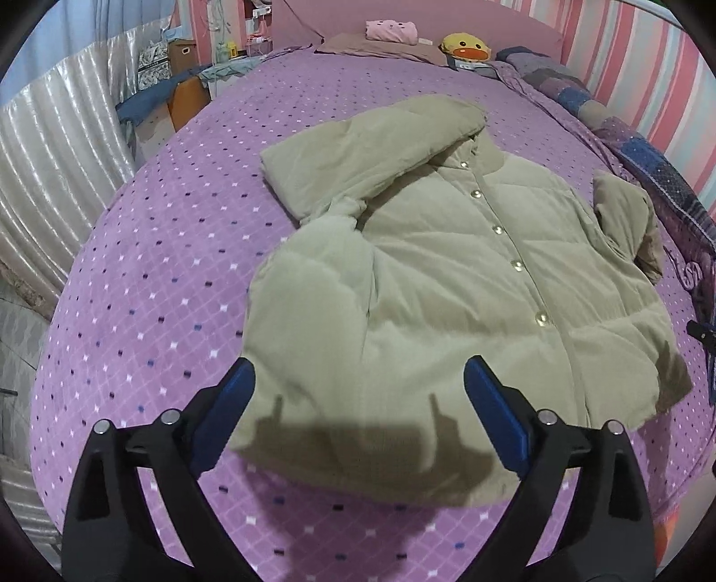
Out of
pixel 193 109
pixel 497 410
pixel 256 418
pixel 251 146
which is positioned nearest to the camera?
pixel 497 410

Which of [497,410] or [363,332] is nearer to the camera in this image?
[497,410]

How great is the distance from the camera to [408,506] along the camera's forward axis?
17.9 centimetres

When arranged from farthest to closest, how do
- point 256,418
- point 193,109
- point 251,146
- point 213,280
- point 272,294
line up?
point 193,109 > point 251,146 > point 213,280 > point 272,294 > point 256,418

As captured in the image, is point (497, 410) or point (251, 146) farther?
point (251, 146)

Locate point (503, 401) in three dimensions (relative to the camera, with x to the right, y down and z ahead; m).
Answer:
(0.050, 0.039, 0.078)

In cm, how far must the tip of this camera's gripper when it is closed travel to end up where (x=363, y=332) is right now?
6.8

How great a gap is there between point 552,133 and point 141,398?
1.243m

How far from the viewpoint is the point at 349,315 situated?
0.661 ft

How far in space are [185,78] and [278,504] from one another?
207.3 cm

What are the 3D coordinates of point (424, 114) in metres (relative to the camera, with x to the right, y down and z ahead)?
(0.121, -0.302, 0.411)

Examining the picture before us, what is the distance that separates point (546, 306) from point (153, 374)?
1.435ft

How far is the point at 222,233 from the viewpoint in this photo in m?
0.340

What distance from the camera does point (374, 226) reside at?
321 millimetres

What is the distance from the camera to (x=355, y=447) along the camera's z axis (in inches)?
6.15

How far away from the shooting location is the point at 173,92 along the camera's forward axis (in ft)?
3.670

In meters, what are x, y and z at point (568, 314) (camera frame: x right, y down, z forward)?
(0.243, 0.032, 0.245)

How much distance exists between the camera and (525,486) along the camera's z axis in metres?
0.042

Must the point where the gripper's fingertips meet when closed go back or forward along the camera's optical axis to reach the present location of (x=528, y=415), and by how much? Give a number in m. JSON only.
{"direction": "back", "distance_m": 0.063}

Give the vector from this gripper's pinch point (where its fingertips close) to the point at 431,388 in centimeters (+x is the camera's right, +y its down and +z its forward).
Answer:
(5.1, 3.3, 4.1)

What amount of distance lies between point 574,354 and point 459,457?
15.6cm

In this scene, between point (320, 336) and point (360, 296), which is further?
point (360, 296)

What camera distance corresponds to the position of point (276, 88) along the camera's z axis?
684 mm

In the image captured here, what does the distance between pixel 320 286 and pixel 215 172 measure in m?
0.365

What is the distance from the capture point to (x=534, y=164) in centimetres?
43.5

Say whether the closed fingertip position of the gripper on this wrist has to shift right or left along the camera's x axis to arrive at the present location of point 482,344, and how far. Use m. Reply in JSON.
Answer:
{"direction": "right", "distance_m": 0.109}

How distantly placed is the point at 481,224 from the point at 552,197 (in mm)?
215
